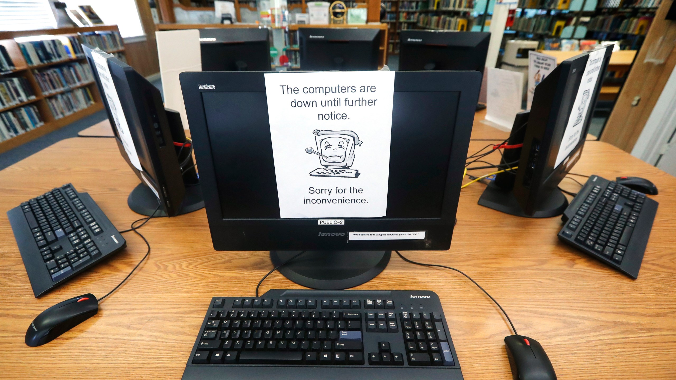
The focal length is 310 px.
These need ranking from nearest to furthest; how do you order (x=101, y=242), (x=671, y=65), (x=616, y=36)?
1. (x=101, y=242)
2. (x=671, y=65)
3. (x=616, y=36)

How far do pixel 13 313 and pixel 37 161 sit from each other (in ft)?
2.92

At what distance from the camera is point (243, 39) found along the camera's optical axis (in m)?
1.48

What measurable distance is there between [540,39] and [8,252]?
256 inches

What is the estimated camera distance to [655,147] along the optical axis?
2184 millimetres

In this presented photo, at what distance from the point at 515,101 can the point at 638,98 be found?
1636 mm

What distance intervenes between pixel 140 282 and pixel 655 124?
3.09m

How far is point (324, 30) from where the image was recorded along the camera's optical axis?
5.43 ft

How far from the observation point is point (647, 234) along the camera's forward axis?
805 millimetres

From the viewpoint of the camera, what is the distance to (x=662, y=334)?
0.59 m

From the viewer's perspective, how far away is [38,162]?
1225 millimetres

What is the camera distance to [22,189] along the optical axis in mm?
1047

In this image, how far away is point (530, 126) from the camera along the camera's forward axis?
85 centimetres

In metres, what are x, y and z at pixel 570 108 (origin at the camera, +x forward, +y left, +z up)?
(0.79, -0.59, 0.21)

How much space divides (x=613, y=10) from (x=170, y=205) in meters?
5.93

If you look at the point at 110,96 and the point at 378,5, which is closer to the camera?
the point at 110,96

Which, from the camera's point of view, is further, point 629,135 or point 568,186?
point 629,135

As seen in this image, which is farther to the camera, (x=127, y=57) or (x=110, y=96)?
(x=127, y=57)

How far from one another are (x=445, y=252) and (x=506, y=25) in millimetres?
5852

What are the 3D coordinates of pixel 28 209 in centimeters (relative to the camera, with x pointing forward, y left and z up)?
(87, 87, -5)

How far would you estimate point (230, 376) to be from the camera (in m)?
0.50

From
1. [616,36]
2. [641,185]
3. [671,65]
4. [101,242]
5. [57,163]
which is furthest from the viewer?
[616,36]

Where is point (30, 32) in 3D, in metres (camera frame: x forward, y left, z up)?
(3.20, 3.18, 1.63)
